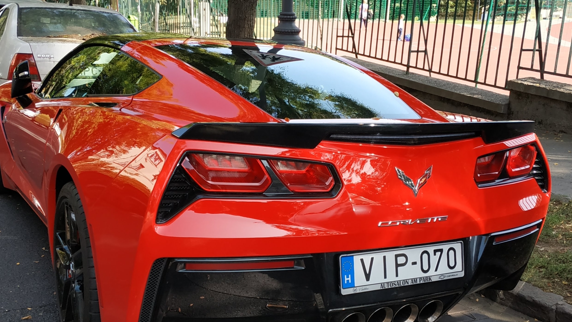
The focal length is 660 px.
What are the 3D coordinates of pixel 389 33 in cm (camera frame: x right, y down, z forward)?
(178, -218, 1137)

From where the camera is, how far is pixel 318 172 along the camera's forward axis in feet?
8.17

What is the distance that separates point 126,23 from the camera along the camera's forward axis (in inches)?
352

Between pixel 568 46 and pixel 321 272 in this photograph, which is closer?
pixel 321 272

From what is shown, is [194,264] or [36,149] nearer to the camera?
[194,264]

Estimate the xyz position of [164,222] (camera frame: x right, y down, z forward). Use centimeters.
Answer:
(-44, 22, 240)

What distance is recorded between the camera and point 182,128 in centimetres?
248

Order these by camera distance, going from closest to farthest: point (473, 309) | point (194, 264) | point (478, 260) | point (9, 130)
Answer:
point (194, 264)
point (478, 260)
point (473, 309)
point (9, 130)

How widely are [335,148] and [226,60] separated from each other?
1.17 m

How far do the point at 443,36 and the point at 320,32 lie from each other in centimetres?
393

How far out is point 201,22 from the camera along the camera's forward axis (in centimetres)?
2147

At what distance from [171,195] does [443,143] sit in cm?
112

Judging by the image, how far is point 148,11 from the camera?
26579mm

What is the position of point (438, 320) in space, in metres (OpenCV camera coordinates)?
(0.76, 0.80, 3.25)

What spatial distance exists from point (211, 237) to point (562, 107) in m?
6.97

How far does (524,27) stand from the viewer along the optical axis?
895 cm

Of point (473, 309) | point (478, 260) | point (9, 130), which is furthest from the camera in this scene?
point (9, 130)

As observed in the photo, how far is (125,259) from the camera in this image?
2535 millimetres

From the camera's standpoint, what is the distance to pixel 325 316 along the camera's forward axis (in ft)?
8.32

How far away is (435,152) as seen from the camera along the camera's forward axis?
2.67 meters

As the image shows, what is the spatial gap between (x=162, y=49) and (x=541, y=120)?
621 centimetres

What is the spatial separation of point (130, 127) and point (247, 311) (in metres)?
0.95

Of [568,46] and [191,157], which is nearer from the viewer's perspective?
[191,157]
